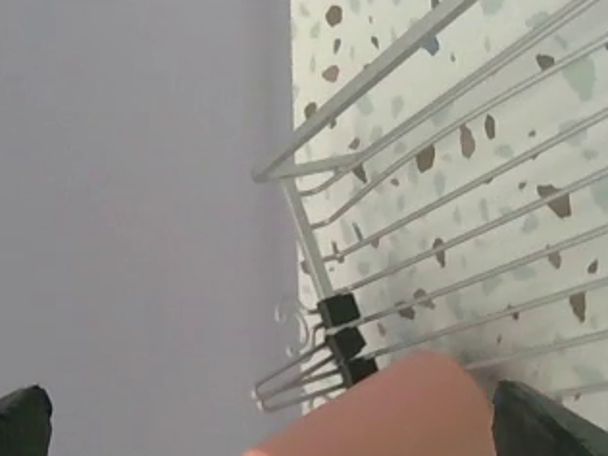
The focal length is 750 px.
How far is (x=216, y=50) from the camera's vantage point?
586 mm

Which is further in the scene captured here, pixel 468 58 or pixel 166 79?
pixel 166 79

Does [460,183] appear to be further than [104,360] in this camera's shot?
No

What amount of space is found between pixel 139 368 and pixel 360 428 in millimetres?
279

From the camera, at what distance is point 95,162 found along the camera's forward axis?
1.806ft

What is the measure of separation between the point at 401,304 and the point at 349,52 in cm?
18.1

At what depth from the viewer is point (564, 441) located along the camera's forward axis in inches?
4.22

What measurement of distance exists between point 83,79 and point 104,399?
25.1 cm

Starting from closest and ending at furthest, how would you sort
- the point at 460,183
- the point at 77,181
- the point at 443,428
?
the point at 443,428 < the point at 460,183 < the point at 77,181

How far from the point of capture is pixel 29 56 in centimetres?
50.7

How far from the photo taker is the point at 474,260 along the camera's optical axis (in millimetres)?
469

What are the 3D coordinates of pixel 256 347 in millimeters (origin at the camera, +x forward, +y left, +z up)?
(677, 43, -109)

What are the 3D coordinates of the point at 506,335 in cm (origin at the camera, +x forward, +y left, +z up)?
(45.7, -12.5, -6.7)

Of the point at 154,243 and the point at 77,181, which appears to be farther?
the point at 154,243

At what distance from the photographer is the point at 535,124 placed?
0.415 metres

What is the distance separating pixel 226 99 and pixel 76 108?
0.396 feet

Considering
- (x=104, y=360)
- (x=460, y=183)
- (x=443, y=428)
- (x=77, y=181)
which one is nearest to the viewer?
(x=443, y=428)

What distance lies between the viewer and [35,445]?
0.449ft

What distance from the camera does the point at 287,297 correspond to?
66.9 cm

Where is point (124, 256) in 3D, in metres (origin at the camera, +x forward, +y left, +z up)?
(0.582, 0.139, -0.023)

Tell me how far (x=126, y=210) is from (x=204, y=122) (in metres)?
0.093

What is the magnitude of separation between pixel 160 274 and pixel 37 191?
121 mm

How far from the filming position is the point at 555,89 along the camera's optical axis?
40.1 cm
